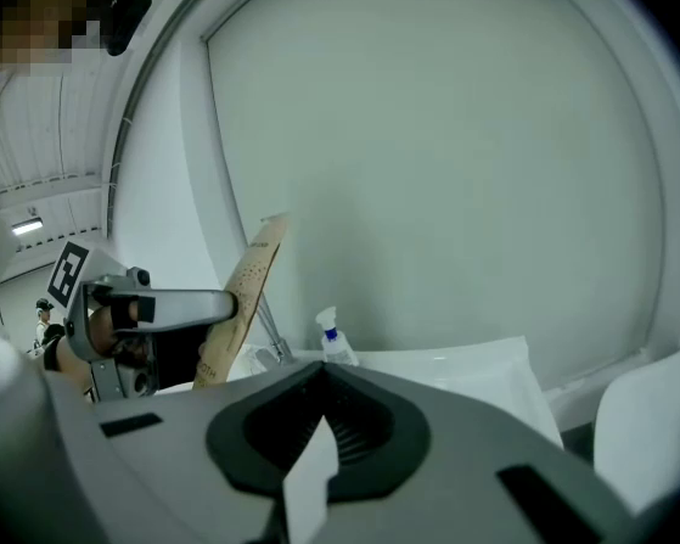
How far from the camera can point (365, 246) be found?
1.628 ft

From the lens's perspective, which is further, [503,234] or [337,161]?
[337,161]

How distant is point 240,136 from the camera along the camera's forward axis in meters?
0.560

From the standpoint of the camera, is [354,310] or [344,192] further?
[354,310]

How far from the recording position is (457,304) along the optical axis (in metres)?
0.441

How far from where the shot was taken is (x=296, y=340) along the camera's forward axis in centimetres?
69.6

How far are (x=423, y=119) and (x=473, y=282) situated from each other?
0.427 metres

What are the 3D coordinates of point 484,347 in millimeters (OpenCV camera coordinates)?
(279, 144, 286)

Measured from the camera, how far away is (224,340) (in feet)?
0.413

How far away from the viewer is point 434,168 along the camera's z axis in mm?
381

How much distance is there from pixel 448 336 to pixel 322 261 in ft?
1.430

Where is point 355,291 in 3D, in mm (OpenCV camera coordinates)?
(47, 58, 542)

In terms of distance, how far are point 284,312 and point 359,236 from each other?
1.357ft

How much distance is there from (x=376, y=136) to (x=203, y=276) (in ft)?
2.384

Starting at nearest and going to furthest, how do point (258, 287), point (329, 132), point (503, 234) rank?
1. point (258, 287)
2. point (503, 234)
3. point (329, 132)

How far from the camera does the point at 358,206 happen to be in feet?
1.561

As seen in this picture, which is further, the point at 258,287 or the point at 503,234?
the point at 503,234

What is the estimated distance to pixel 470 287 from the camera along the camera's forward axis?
1.374 ft

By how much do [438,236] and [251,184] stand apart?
2.083 ft

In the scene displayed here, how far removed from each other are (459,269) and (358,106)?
50.9cm

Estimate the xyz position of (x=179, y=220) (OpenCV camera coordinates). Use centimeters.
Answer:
(-64.4, -20.9, 58.0)

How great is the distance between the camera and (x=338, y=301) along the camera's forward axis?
22.55 inches

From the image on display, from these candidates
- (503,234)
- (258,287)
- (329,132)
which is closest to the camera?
(258,287)
